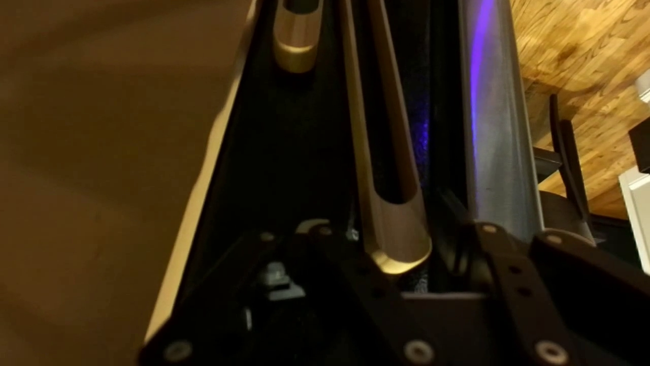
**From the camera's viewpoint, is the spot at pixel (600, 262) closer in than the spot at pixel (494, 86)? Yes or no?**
yes

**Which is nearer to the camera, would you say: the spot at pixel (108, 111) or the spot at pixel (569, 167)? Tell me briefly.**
The spot at pixel (108, 111) is nearer.

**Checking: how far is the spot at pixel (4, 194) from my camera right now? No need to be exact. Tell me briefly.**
It's 15 cm away.

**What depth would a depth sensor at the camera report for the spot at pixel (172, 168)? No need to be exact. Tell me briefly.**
Approximately 16 cm.

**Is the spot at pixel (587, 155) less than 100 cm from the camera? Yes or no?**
no

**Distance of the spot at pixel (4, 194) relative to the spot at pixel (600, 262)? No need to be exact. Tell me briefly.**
Roughly 22 cm.

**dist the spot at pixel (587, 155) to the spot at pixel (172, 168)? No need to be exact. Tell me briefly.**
Somewhere around 303 cm.

